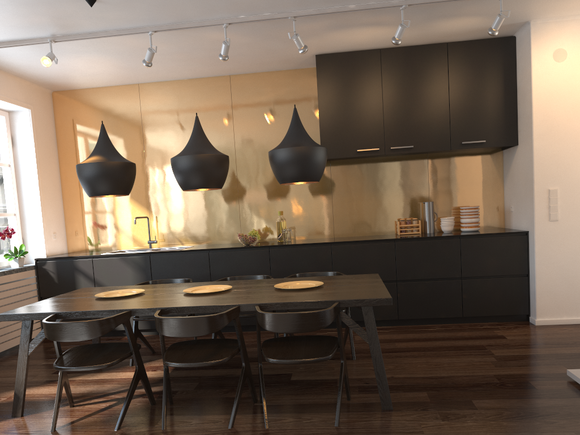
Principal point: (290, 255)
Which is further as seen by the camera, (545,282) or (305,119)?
(305,119)

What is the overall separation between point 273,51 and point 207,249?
207 cm

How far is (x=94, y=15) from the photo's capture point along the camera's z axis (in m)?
3.80

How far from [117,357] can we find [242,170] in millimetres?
3148

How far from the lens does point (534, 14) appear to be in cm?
435

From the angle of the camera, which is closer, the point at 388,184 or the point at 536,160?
the point at 536,160

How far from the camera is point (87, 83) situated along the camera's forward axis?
5.63 metres

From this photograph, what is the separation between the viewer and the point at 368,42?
15.8ft

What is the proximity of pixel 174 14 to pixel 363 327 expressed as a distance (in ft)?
10.8

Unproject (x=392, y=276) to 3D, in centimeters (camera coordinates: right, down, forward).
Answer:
(102, 21, 498)

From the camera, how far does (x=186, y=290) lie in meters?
3.64

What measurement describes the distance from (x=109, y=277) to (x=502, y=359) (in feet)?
12.6

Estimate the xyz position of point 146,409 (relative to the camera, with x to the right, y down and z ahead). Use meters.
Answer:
(-0.93, 1.00, 3.25)

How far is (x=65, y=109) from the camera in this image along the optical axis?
5880mm

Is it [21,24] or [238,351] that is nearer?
[238,351]

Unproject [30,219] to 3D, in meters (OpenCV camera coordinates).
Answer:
(-2.88, -0.40, 5.55)

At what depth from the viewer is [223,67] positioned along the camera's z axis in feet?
17.5

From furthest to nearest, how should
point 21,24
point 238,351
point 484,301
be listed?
point 484,301, point 21,24, point 238,351

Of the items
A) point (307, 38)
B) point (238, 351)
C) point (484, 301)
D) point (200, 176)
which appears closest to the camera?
point (238, 351)

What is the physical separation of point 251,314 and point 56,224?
3.13 m

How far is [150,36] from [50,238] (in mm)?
2736

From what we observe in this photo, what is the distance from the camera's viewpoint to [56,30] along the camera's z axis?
4.05m

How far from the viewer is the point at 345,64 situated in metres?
5.06
